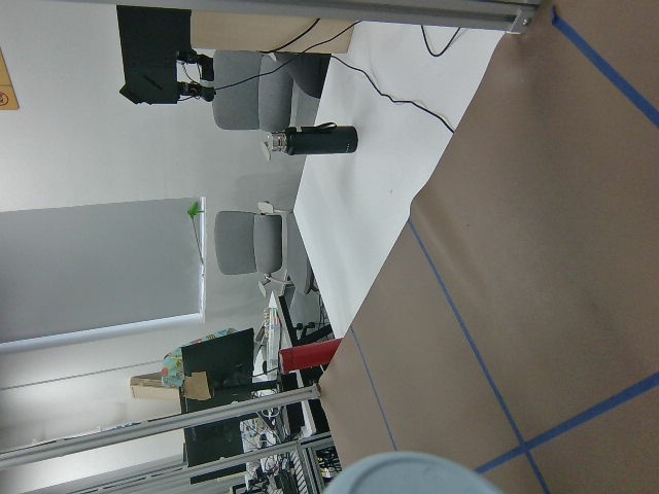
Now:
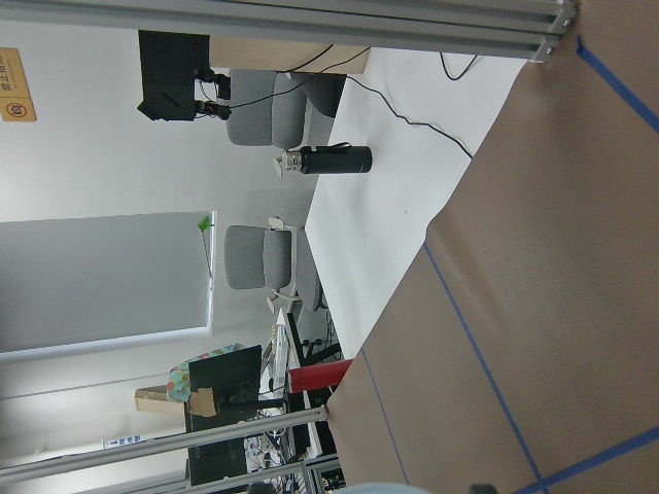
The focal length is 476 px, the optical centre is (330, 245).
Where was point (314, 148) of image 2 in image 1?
[299, 129]
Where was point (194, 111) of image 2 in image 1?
[177, 93]
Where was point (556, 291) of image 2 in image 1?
[535, 260]
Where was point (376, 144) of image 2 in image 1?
[361, 123]
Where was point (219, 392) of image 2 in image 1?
[213, 376]
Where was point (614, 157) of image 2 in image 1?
[588, 126]
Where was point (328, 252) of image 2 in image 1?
[318, 234]
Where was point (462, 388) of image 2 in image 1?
[448, 359]
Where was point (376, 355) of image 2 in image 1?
[365, 332]
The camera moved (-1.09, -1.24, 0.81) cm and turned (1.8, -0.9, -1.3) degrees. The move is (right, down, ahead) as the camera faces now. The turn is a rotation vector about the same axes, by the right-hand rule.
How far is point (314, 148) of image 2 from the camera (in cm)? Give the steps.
In image 1: (299, 129)
Lens distortion: small
Corrected for the turn = (299, 129) rotated by (-1.8, 0.9, 1.3) degrees = (309, 144)
Shift in x = 309 - 314 = -5 px, too small to triangulate
Estimated depth ≈ 118.9 cm
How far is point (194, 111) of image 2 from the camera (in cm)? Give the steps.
In image 1: (177, 93)
Lens distortion: small
Corrected for the turn = (177, 93) rotated by (-1.8, 0.9, 1.3) degrees = (190, 107)
Shift in x = 190 - 194 = -4 px, too small to triangulate
Estimated depth ≈ 120.4 cm
